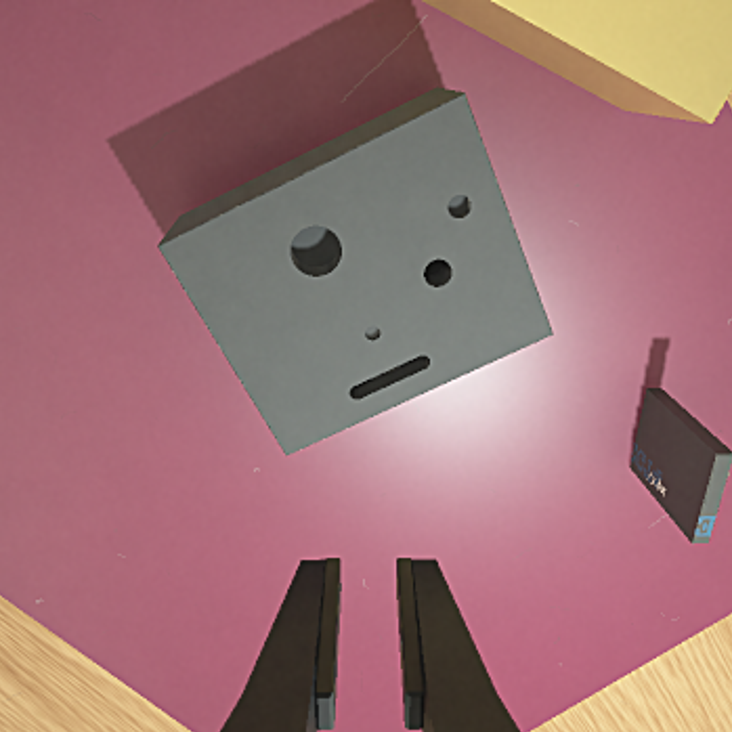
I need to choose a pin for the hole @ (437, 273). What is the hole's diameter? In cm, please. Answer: 1.1
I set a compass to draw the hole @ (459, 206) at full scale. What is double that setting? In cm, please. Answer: 0.9
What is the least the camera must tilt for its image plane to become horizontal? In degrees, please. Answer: 24
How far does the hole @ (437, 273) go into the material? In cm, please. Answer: 1.8
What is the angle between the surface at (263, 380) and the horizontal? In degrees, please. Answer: 0
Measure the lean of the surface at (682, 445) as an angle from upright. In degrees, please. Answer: 0
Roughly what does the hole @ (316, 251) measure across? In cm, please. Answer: 2.0
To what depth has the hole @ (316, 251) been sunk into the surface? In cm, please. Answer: 1.4
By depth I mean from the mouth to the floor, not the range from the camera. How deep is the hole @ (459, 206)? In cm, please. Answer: 0.6
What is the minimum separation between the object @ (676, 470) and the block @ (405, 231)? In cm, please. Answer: 9.2
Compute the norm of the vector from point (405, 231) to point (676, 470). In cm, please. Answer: 18.5
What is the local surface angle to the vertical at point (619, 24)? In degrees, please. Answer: 90
